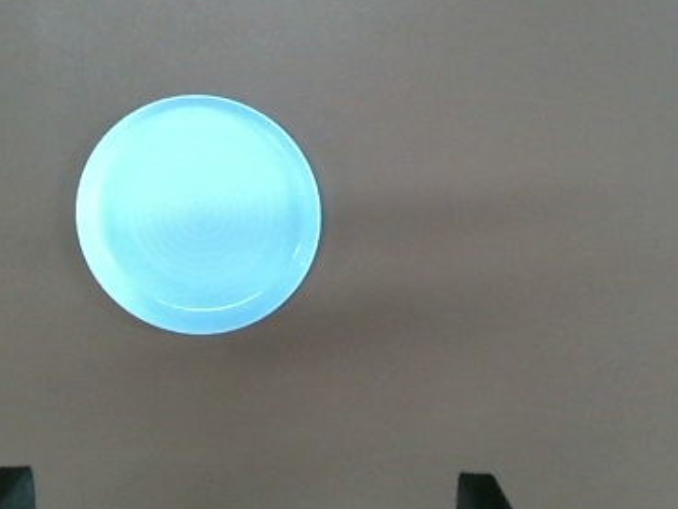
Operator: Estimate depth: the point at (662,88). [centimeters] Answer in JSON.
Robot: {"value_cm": 56.4}
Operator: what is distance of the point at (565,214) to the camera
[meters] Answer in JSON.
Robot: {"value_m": 0.581}
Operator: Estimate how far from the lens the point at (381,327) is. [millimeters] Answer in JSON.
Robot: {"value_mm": 590}
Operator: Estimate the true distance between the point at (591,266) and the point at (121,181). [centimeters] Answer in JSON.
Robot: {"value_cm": 37.9}
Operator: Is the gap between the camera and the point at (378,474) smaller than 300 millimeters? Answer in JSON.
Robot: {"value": false}
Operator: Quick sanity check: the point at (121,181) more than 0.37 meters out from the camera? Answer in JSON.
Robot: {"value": true}
